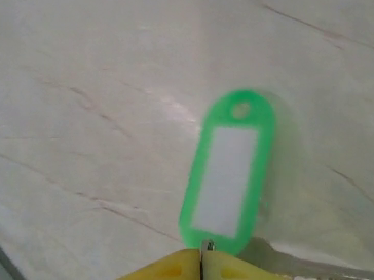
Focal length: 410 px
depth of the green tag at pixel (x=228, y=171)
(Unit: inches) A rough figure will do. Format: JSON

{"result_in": 4}

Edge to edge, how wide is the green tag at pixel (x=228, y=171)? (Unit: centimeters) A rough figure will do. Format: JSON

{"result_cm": 2}

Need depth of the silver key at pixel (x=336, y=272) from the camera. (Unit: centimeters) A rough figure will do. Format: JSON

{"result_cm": 11}

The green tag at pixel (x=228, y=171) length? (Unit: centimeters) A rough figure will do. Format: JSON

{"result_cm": 4}

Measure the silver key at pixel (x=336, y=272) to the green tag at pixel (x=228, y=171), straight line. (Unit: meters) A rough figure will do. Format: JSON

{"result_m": 0.04}

